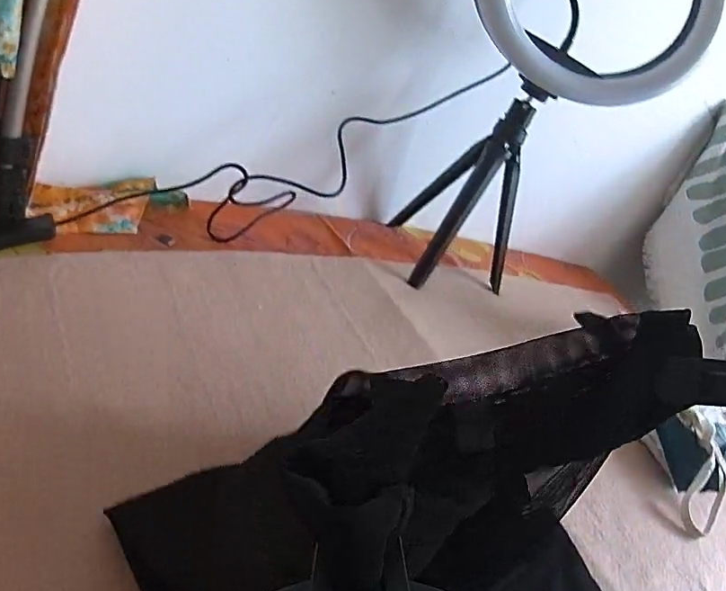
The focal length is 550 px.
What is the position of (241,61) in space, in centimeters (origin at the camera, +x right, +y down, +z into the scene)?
(-9.8, -19.8, 42.5)

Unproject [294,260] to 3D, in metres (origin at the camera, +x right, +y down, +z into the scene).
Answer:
(-0.057, -0.030, 0.458)

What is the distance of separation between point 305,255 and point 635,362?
1.066 feet

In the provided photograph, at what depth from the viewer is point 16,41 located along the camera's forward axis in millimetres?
262

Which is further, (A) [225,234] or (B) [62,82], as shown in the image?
(A) [225,234]

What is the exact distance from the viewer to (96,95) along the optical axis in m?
0.38

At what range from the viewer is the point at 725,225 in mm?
805

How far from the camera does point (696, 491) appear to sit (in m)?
0.39

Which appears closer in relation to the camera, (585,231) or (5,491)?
(5,491)

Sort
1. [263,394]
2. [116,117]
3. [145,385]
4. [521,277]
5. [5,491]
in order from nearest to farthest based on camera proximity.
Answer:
1. [5,491]
2. [145,385]
3. [263,394]
4. [116,117]
5. [521,277]

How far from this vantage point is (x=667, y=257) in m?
0.86

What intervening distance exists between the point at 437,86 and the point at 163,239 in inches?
12.22

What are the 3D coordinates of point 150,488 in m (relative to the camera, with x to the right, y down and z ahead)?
(-0.098, 0.085, 0.228)

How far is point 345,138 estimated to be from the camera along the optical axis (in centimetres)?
53.0

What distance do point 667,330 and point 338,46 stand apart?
37.7 cm

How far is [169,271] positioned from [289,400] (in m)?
0.14

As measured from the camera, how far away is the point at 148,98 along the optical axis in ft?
1.33

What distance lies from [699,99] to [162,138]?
81.3cm

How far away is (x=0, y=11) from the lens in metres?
0.24

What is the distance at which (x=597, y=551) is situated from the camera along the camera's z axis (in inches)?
11.92

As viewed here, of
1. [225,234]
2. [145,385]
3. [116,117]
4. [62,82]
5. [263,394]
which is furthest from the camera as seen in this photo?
[225,234]

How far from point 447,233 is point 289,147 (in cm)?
16.7

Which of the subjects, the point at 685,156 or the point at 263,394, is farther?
the point at 685,156
